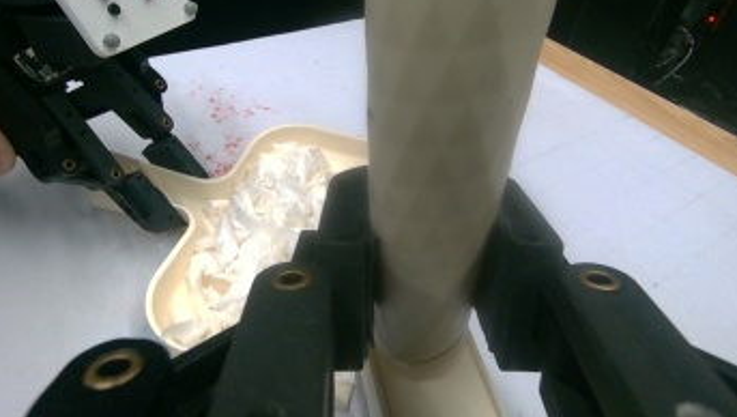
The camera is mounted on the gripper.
more distant of pixel 445,205 / pixel 695,46 = pixel 695,46
further back: pixel 18,59 or pixel 196,375 = pixel 18,59
pixel 18,104 observed depth (cm) = 19.3
estimated 3D distance, pixel 18,104 to pixel 445,205 (cm) = 20.1
pixel 387,394 depth value (cm) = 10.4
